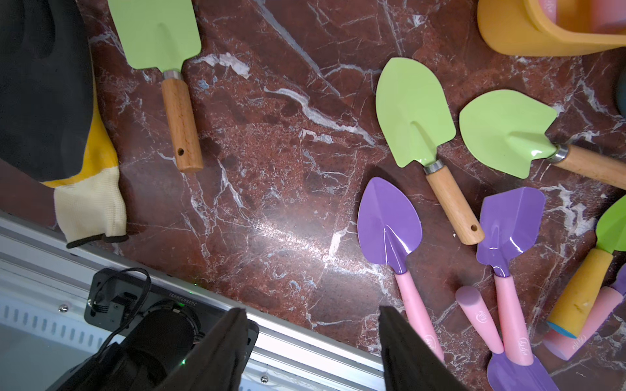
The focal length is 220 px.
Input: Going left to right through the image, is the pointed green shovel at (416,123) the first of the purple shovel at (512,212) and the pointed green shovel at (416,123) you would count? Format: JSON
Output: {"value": "yes"}
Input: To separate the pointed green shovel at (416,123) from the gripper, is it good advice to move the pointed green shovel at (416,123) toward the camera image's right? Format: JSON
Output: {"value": "yes"}
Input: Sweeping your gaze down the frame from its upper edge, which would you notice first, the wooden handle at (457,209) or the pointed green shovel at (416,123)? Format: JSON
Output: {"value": "the pointed green shovel"}
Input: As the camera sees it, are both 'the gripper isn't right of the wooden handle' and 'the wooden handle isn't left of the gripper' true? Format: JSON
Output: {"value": "yes"}
